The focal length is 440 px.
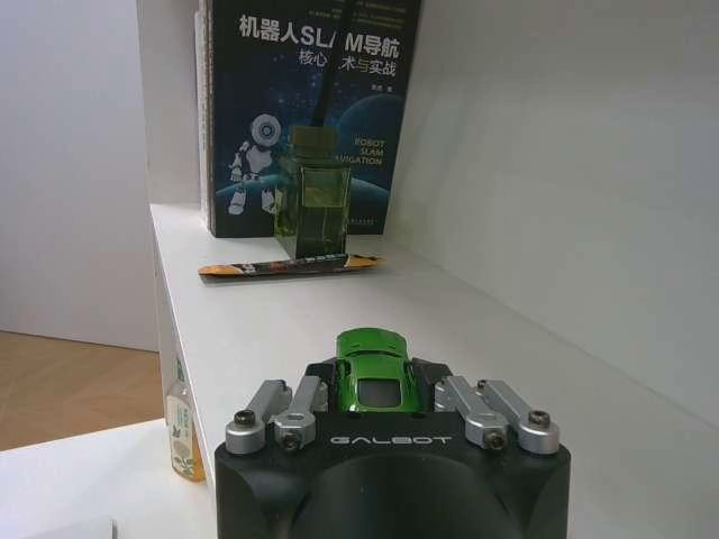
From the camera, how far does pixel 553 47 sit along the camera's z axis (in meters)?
0.287

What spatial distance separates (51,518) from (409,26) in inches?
26.18

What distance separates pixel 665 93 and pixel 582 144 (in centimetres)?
5.2

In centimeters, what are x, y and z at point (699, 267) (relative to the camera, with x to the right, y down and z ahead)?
(17.6, -0.3, 22.1)

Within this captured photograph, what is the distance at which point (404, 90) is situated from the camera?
43.9 centimetres

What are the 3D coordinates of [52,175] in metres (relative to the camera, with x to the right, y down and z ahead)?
(-1.245, -0.405, 1.802)

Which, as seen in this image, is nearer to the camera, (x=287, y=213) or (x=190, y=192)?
(x=287, y=213)

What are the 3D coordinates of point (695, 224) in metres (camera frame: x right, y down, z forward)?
(0.175, -0.025, 0.221)

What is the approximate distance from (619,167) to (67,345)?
2431 millimetres

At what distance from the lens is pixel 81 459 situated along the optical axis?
593 millimetres

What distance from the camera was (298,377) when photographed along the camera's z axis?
0.233 m

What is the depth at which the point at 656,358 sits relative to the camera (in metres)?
0.244

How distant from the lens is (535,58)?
30.1 centimetres

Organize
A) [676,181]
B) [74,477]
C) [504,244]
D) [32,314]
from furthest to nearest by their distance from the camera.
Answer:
[32,314]
[74,477]
[504,244]
[676,181]

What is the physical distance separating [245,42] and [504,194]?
0.852ft

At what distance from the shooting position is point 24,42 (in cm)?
163.2

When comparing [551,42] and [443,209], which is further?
[443,209]

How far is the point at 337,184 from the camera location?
373 millimetres

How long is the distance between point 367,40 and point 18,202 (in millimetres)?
2028

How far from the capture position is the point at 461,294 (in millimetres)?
361

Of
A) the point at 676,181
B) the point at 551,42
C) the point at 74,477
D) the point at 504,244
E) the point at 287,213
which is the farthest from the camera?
the point at 74,477

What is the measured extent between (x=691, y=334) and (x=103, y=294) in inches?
87.54

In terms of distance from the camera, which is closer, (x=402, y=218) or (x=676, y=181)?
(x=676, y=181)
